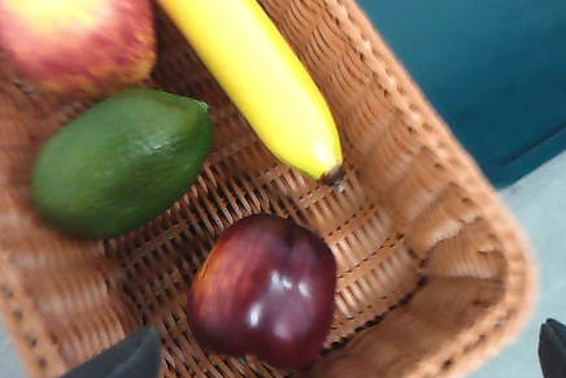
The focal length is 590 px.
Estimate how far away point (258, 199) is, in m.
0.306
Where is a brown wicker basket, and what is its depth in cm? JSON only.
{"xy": [434, 259], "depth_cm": 28.8}
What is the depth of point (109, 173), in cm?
25.4
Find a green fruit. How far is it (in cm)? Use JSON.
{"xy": [116, 165], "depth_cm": 25.4}
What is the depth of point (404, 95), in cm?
26.7
